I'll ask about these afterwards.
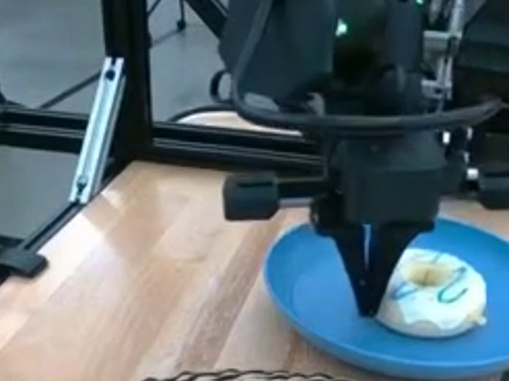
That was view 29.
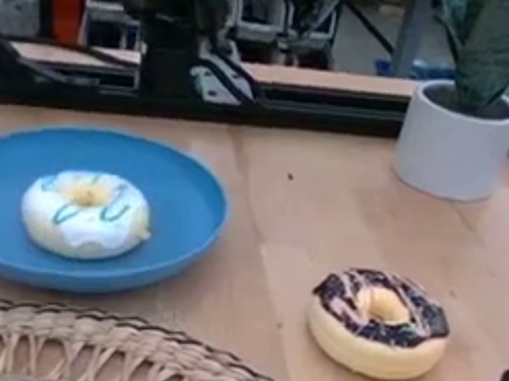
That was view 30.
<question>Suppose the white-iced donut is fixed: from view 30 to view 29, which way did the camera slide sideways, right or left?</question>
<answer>left</answer>
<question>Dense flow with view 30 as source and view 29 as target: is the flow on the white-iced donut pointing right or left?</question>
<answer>right</answer>
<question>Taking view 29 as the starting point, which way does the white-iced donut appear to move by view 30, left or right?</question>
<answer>left</answer>
